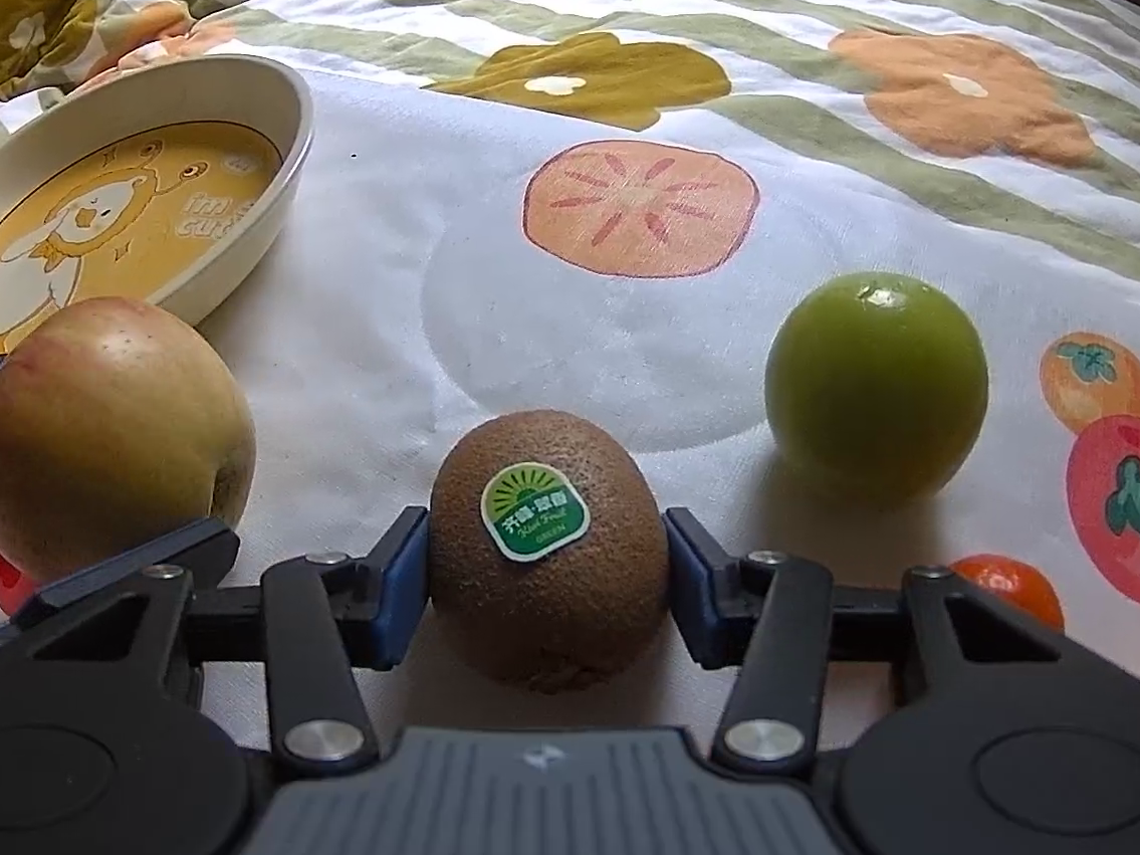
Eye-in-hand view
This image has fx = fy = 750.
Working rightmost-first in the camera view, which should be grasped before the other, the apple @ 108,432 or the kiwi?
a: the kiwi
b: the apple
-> a
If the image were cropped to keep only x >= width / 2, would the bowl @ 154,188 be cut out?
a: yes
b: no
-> a
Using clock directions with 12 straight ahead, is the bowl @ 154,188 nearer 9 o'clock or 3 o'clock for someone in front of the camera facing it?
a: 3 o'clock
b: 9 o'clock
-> a
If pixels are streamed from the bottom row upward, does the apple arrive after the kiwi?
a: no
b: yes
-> b
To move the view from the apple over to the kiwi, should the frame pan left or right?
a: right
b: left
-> a
